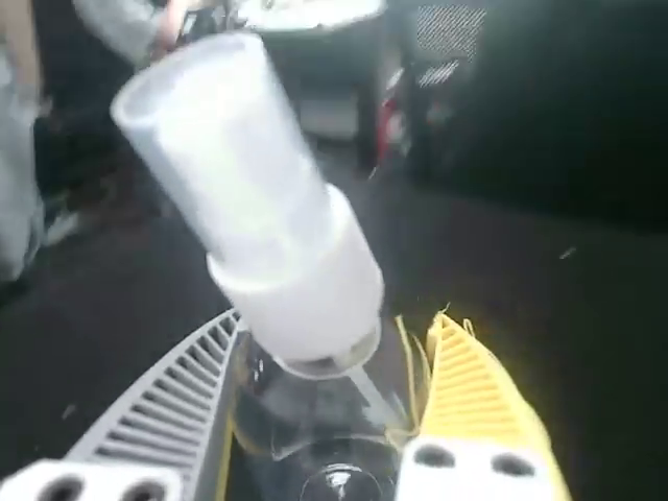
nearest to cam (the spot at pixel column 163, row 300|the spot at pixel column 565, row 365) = spot at pixel column 565, row 365
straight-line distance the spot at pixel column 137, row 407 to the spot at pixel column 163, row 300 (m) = 0.36
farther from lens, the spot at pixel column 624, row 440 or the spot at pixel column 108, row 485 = spot at pixel column 624, row 440
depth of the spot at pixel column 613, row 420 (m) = 0.26
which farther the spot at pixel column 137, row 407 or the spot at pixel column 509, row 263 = spot at pixel column 509, row 263
